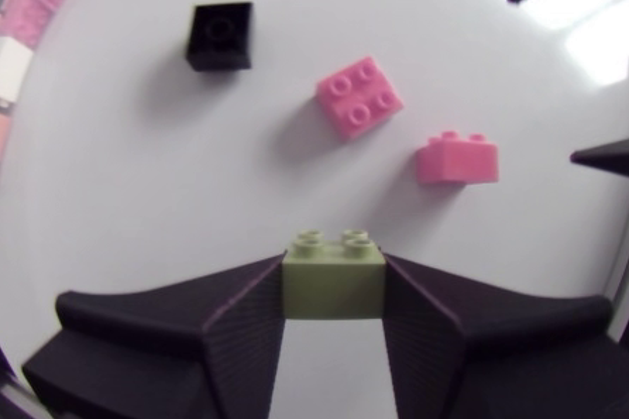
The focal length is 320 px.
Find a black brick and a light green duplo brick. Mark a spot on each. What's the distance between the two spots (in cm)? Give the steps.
Black brick: pixel (222, 34), depth ≈ 14.0 cm
Light green duplo brick: pixel (334, 260), depth ≈ 9.2 cm
Difference in the image plane ≈ 11.0 cm
Depth difference = 14.0 − 9.2 = 4.8 cm
Straight-line distance = √(difference in the image plane² + depth difference²) = √(11.0² + 4.8²) = 12.0 cm
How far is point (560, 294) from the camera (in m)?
0.180
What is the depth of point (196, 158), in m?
0.153
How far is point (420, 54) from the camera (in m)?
0.173
